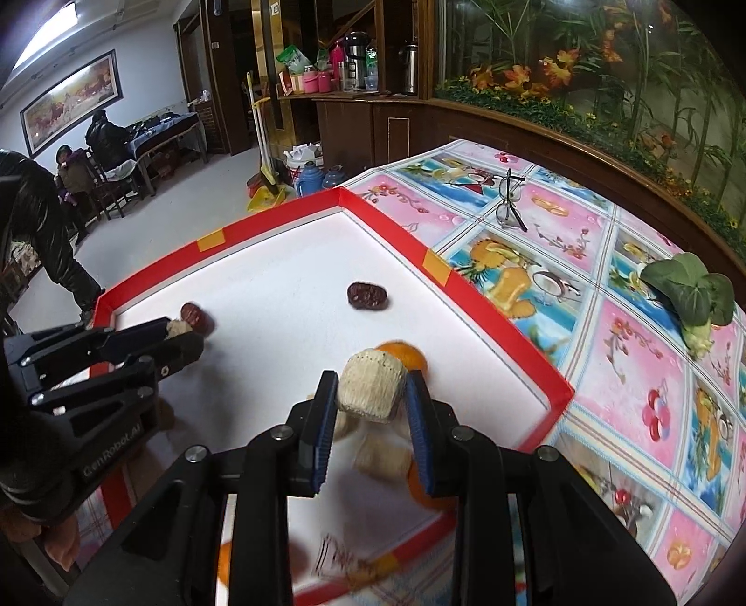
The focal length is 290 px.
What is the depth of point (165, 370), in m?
0.115
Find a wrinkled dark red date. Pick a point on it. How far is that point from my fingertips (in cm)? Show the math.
Where the fingertips would meet: at (372, 386), depth: about 12.9 cm
Wrinkled dark red date: at (363, 295), depth: about 18.1 cm
Ahead = object depth - fingertip depth = 18.1 - 12.9 = 5.2 cm
Right of the fingertips: about -0.5 cm
Down from the fingertips: about -4.4 cm
Total distance = sqrt(ahead^2 + right^2 + down^2) = sqrt(5.2^2 + (-0.5)^2 + (-4.4)^2) = 6.8 cm
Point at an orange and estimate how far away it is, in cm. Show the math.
Pixel: (418, 361)
Edge pixels: (387, 341), (427, 369)
Apparent size = sqrt((427 - 387)^2 + (369 - 341)^2) = 49 px
Physical size: about 2.5 cm
Distance from the camera = focal length * physical size / apparent size = 290 * 2.5 / 49 = 14.8 cm
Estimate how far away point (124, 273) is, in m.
1.491
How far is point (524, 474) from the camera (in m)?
0.062
